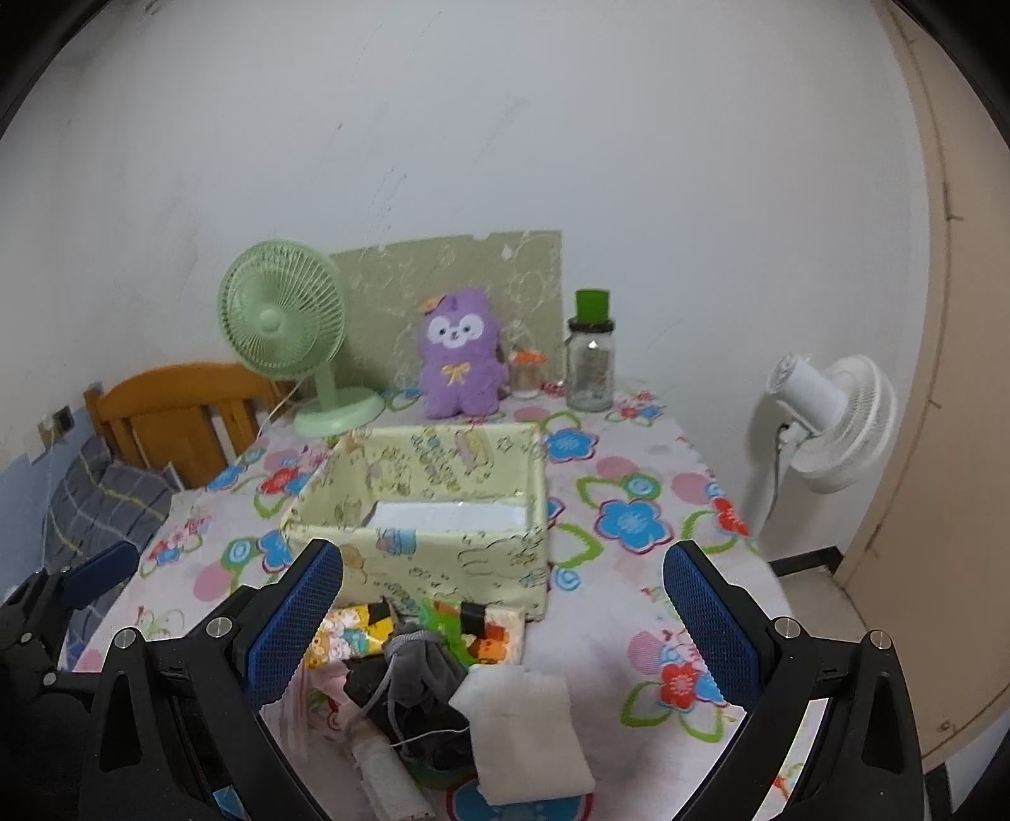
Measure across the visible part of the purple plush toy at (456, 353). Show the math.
Physical size ≈ 12.5 cm
Edge pixels: (421, 356), (499, 351)
Apparent size = √((499 - 421)² + (356 - 351)²) = 78 px
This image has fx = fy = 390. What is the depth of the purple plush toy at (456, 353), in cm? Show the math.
Depth = focal length · physical size / apparent size = 390 · 12.5 / 78 = 62.5 cm
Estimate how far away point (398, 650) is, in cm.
19.9
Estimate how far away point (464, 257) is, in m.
0.630
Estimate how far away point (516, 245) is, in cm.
61.6
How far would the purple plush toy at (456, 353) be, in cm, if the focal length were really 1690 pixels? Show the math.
Depth = focal length · physical size / apparent size = 1690 · 12.5 / 78 = 270.8 cm
